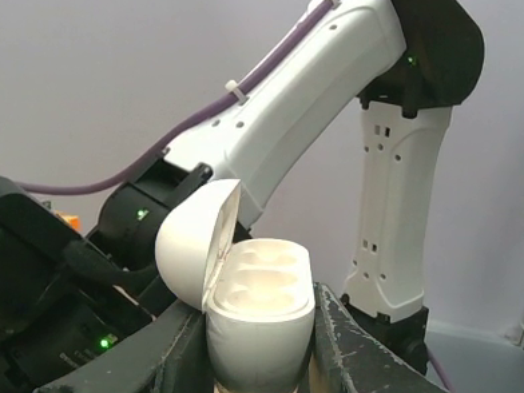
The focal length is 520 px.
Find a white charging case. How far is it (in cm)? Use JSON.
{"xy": [251, 286], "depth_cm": 12.1}
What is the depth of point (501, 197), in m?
0.759
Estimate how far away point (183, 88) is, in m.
0.785
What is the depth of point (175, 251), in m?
0.116
